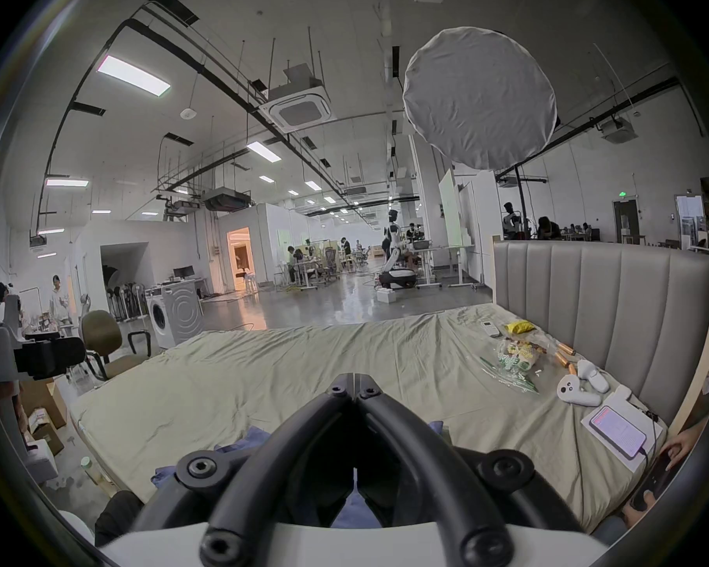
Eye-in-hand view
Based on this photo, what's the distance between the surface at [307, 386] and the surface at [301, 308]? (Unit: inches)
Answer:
137.6 in
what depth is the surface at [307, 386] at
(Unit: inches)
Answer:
25.7 in
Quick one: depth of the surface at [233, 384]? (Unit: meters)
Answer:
0.672 m
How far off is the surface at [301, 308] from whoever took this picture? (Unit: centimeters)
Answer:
404.4 cm
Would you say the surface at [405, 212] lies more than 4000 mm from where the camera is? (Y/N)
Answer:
Y
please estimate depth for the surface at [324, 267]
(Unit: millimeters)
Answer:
6627 mm
